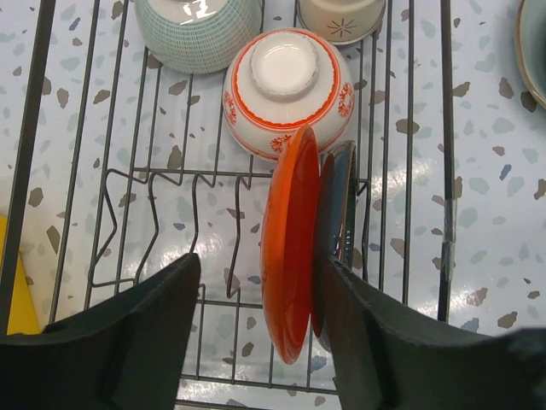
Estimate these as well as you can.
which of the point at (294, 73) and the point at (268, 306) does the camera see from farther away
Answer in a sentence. I'd go with the point at (294, 73).
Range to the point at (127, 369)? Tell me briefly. Close to 2.9 inches.
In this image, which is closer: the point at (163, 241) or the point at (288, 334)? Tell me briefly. The point at (288, 334), by the look of it.
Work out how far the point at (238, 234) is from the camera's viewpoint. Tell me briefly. Maybe 11.8 inches.
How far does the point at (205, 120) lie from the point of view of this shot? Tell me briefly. About 12.4 inches.
